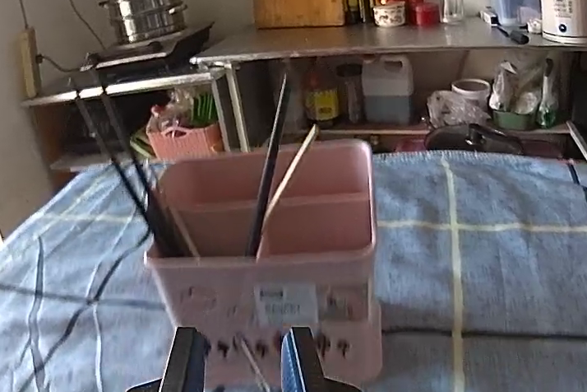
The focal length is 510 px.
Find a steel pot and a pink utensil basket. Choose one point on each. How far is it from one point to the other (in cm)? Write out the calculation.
Steel pot: pixel (143, 7), depth ≈ 145.4 cm
Pink utensil basket: pixel (312, 275), depth ≈ 29.7 cm
Gap in the image plane ≈ 76.0 cm
Depth gap = 145.4 - 29.7 = 115.7 cm
Straight-line distance = √(gap in the image plane² + depth gap²) = √(76.0² + 115.7²) = 138.4 cm
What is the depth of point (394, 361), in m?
0.343
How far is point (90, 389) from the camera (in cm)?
37.0
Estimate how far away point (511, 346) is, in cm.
32.3
